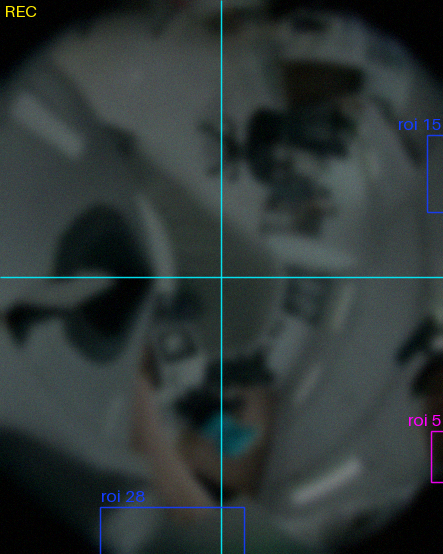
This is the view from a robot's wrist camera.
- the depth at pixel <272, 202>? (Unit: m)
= 2.63
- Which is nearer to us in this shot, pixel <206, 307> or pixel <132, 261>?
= pixel <132, 261>
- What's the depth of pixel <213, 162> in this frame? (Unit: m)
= 0.90
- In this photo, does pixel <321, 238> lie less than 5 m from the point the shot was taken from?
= Yes
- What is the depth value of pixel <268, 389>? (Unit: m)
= 3.54
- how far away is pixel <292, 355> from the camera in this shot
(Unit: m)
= 3.63
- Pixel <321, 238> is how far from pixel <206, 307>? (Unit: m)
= 2.93
